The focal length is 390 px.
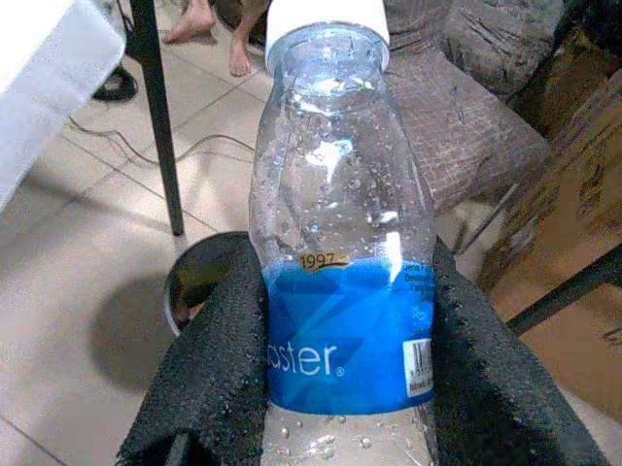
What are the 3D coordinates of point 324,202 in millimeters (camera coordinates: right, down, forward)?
(3, -5, 75)

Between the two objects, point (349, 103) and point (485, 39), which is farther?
point (485, 39)

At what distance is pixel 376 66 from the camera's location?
0.286ft

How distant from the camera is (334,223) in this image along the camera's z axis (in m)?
0.073

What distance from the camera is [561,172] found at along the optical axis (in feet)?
3.080

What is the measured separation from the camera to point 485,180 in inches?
27.15

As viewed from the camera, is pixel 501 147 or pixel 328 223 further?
pixel 501 147

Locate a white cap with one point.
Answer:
[326,8]

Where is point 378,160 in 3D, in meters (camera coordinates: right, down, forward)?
(0.014, -0.014, 0.080)

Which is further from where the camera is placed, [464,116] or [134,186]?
[134,186]

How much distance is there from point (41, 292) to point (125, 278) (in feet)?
0.539

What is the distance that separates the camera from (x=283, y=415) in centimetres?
7.0

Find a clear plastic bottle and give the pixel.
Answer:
[335,222]

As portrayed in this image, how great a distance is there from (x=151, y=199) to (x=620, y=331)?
3.437ft

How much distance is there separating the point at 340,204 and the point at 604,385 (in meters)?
1.035

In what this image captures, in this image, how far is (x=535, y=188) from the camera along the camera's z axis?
1.043m

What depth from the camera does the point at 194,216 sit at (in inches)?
39.19

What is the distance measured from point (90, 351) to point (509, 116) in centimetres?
96.2

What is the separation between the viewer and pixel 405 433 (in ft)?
0.224
